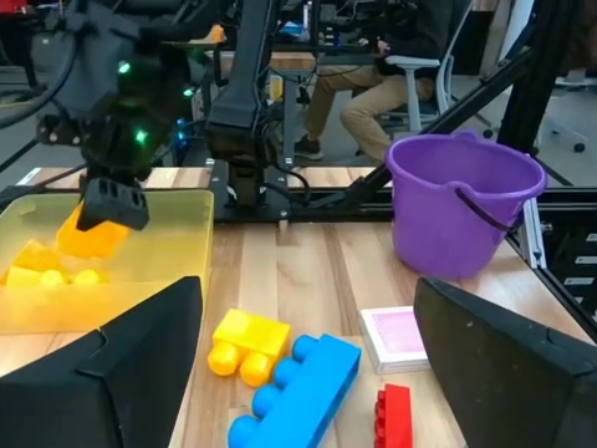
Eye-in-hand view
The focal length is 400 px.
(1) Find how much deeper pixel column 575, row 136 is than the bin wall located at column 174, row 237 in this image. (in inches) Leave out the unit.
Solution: 100.4
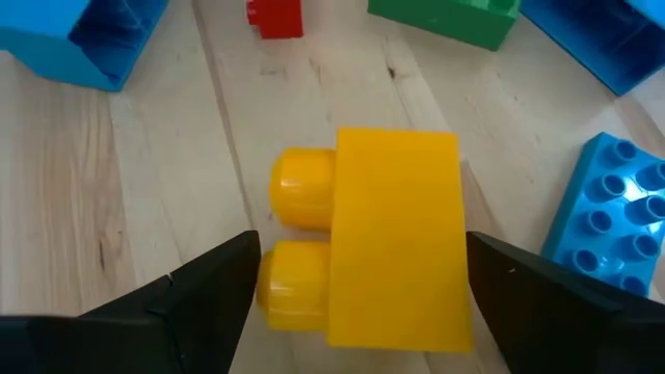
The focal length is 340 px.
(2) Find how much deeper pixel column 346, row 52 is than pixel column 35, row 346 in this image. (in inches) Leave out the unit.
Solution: 4.7
